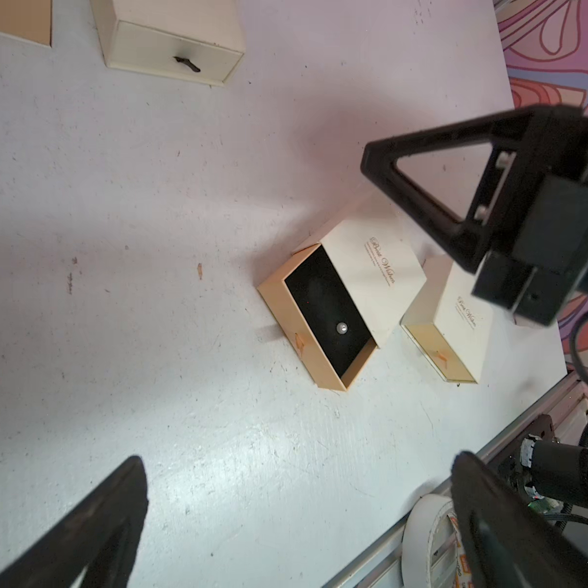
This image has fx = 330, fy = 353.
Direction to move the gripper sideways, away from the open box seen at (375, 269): left.
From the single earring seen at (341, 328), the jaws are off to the left as seen in the photo.
